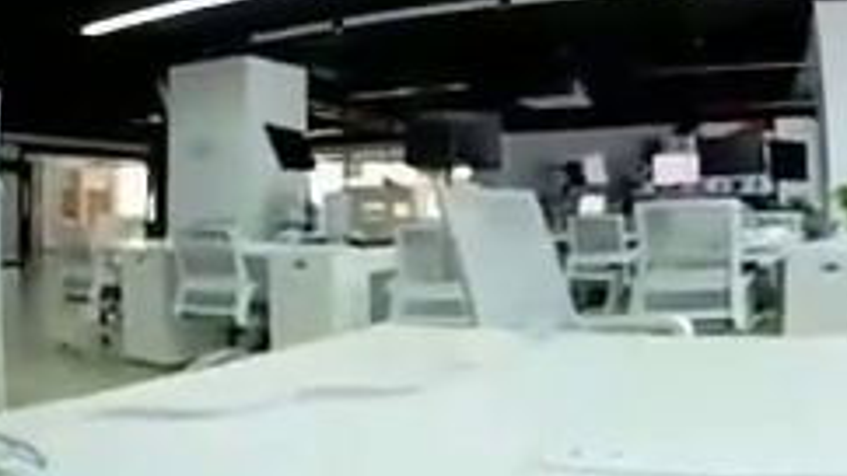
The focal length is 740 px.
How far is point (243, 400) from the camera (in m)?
0.72
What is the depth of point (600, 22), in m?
5.10
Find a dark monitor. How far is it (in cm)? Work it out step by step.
Pixel: (446, 141)
Endpoints: (407, 143), (498, 143)
Apparent span = 498 - 407 = 91 px
Physical span: about 57.6 cm
Distance from the camera = focal length * physical span / apparent span = 740 * 57.6 / 91 = 468.4 cm
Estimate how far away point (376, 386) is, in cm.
78.3
